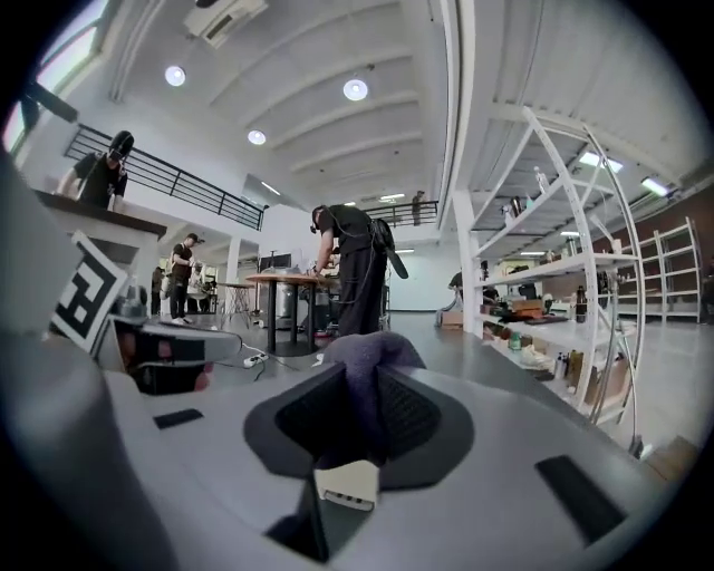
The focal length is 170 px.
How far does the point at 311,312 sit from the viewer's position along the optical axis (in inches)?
66.68

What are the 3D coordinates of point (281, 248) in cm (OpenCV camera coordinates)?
(-230.6, -98.3, 481.8)

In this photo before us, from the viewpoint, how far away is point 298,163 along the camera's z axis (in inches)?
217.89

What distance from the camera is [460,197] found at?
7.779ft

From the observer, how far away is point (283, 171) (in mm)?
5862

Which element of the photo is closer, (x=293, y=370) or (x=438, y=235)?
(x=293, y=370)

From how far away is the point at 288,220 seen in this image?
4926 mm

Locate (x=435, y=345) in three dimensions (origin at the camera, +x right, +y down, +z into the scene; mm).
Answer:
(888, 738, 1750)

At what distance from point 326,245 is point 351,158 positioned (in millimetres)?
5731

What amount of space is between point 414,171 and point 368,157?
73.91 inches

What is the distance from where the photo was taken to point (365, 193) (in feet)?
24.49

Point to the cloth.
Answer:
(364,359)

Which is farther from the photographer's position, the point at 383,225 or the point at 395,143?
the point at 395,143

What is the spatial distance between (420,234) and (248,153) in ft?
21.16

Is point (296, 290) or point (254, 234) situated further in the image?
point (254, 234)

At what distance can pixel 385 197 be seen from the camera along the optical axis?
292.36 inches

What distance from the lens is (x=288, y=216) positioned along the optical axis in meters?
4.95

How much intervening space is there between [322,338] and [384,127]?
19.099 feet
